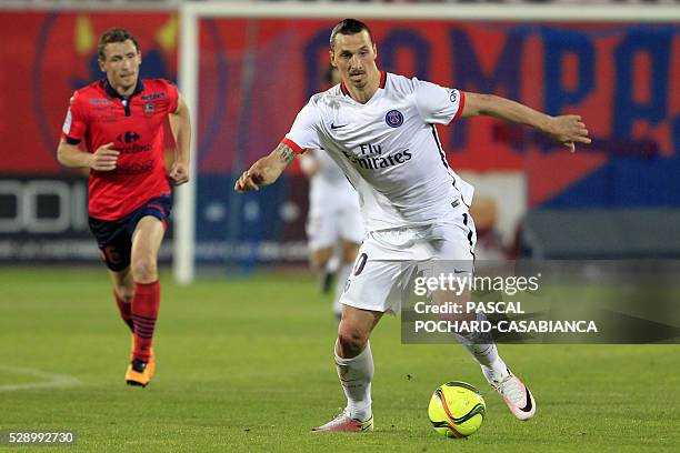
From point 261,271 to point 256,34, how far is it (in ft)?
12.1

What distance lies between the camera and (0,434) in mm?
16406

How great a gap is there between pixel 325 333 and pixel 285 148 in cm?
1386

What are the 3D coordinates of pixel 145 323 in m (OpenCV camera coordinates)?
(-1.39, 0.69, 21.33)

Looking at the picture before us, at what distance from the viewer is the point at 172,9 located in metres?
48.4

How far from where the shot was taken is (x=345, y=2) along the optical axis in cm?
4547

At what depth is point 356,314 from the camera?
16578 millimetres

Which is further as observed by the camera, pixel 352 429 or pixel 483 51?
pixel 483 51

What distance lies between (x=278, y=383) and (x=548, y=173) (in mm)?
24050

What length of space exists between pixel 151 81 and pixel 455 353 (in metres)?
5.41

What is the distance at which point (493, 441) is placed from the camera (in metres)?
15.8

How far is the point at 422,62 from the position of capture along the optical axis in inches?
1810

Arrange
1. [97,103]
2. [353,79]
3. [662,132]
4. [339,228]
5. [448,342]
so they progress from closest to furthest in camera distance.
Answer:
[353,79], [97,103], [448,342], [339,228], [662,132]

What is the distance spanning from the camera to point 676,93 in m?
45.2

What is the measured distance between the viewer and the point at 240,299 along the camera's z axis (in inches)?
1555

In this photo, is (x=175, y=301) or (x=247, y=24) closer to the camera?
(x=175, y=301)

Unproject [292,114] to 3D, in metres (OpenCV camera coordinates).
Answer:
(-0.71, -1.69, 45.31)

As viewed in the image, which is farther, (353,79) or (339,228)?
(339,228)

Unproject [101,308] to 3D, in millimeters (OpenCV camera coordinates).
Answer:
(-2941, 1008, 36969)

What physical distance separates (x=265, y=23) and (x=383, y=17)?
236 centimetres

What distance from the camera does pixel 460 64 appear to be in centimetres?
4616

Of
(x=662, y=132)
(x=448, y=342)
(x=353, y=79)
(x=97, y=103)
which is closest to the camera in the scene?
(x=353, y=79)

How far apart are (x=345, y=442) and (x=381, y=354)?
10552 mm
